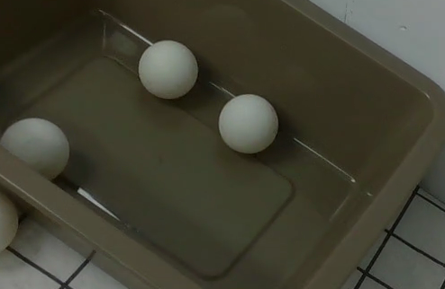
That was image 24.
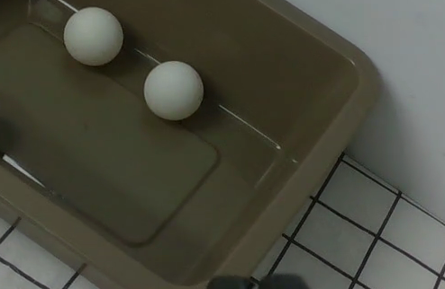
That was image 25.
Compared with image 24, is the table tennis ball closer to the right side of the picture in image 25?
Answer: no
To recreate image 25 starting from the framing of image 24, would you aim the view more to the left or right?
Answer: right
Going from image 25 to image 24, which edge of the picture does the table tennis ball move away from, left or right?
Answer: left
